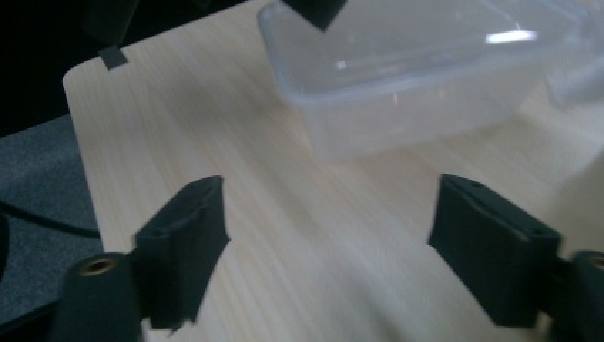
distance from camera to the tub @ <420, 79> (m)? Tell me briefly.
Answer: Relative to the camera, the tub @ <420, 79> sits at a depth of 0.166 meters.
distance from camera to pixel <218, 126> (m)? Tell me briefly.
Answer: Relative to the camera, pixel <218, 126> sits at a depth of 0.235 meters.
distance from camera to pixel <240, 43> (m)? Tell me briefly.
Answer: Relative to the camera, pixel <240, 43> sits at a depth of 0.304 meters.
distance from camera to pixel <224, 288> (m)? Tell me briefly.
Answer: Relative to the camera, pixel <224, 288> sits at a depth of 0.159 meters.
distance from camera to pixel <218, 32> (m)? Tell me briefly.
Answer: Relative to the camera, pixel <218, 32> sits at a depth of 0.323 meters.
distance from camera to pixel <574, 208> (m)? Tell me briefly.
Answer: Relative to the camera, pixel <574, 208> sits at a depth of 0.168 meters.
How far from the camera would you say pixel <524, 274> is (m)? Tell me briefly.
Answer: Pixel <524, 274> appears at a camera distance of 0.062 meters.
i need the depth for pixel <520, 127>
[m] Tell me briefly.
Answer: From where the picture was taken, pixel <520, 127> is about 0.207 meters away.
